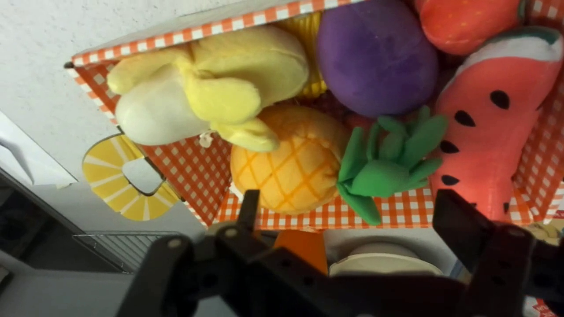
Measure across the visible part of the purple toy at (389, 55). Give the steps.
Actual span ≈ 6.8 cm
Opposite edges: (320, 71), (433, 46)
Apparent span = √((433 - 320)² + (71 - 46)²) = 116 px
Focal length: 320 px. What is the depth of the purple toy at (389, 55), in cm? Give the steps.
Depth = focal length · actual span / apparent span = 320 · 6.8 / 116 = 18.8 cm
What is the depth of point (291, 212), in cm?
22.2
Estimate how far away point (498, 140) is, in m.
0.182
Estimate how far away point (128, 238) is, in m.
0.555
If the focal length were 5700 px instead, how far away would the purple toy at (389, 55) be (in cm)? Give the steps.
Depth = focal length · actual span / apparent span = 5700 · 6.8 / 116 = 334.1 cm
